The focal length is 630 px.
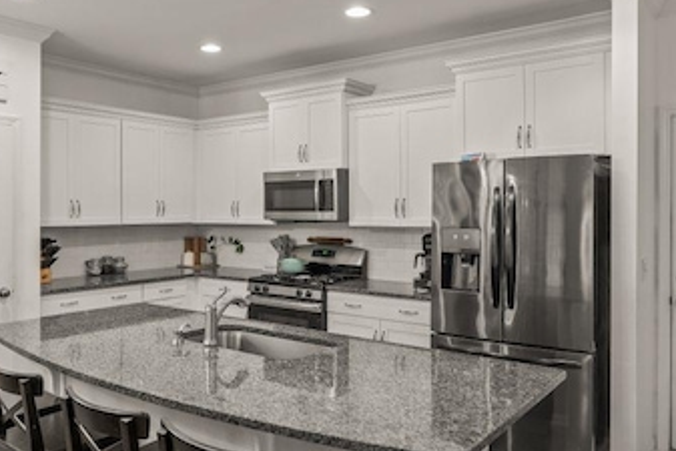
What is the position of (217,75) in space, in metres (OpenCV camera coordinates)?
(-1.12, -1.38, 5.74)

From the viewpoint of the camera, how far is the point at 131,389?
188 centimetres

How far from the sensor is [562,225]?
3.44 m

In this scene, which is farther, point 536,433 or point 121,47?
point 121,47

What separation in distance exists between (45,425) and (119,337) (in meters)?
0.47

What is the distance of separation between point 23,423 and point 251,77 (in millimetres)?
4189

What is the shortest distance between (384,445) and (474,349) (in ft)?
7.59

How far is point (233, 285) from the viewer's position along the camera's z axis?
5.14 meters

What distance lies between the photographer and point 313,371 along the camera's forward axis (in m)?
2.16

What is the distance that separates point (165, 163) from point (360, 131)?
1858 mm

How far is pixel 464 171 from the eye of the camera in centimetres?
374

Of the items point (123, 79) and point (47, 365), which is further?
point (123, 79)

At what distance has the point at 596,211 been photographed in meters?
3.43

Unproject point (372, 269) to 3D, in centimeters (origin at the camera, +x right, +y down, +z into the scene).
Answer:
(26, 36, 516)

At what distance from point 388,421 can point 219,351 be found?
3.20 feet

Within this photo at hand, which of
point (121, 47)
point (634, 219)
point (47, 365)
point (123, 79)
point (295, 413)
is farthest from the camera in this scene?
point (123, 79)

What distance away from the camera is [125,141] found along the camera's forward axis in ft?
17.0

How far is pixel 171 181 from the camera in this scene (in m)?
5.64

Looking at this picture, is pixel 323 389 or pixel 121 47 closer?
pixel 323 389

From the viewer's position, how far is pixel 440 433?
5.14 ft

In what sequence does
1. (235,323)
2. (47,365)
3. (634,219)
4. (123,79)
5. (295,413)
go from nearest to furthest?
(295,413) < (47,365) < (235,323) < (634,219) < (123,79)

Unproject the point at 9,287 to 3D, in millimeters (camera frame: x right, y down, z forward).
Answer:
(-2164, 409, 3942)

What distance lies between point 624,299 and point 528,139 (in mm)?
1082
